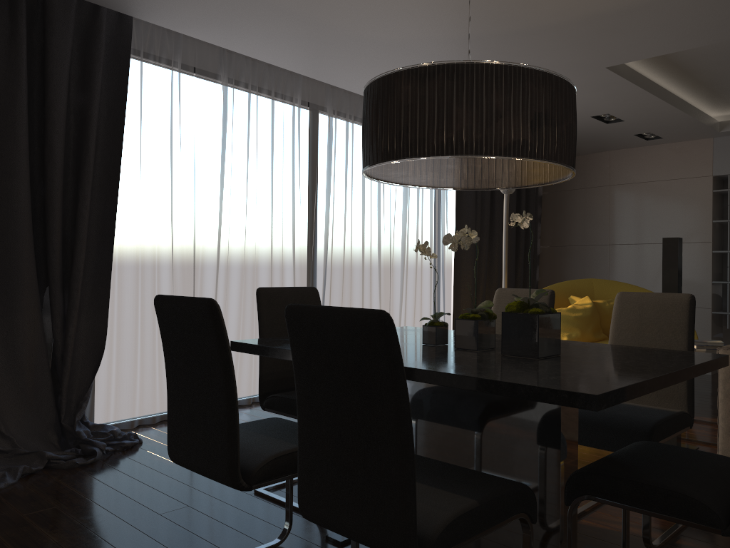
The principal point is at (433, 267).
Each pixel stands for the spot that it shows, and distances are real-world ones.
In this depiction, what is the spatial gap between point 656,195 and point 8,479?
6308 mm

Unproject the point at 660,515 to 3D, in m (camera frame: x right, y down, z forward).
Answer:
(0.60, 0.66, 1.67)

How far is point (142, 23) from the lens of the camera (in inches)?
163

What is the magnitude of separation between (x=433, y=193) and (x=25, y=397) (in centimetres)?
427

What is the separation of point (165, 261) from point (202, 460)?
2.70 meters

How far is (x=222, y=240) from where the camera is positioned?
4.67 m

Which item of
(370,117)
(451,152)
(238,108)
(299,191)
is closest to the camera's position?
(451,152)

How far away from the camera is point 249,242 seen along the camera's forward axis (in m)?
4.86

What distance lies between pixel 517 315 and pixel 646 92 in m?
3.55

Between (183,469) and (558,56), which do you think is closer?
(183,469)

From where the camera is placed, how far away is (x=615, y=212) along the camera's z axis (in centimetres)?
732

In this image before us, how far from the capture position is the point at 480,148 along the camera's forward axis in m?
1.99

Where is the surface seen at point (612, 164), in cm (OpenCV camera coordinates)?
(210, -121, 735)

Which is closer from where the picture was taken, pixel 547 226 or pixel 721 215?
pixel 721 215

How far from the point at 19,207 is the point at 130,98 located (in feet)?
3.52

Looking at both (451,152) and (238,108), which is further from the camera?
(238,108)

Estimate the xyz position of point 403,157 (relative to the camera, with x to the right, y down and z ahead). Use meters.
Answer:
(-0.10, -0.36, 2.06)

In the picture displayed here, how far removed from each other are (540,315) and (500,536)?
0.81m

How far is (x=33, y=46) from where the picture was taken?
3.52 m

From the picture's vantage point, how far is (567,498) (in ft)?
6.05

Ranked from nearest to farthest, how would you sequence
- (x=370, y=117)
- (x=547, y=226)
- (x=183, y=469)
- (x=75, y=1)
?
(x=370, y=117), (x=183, y=469), (x=75, y=1), (x=547, y=226)

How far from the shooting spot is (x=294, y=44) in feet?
13.2

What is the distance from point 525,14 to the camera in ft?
11.6
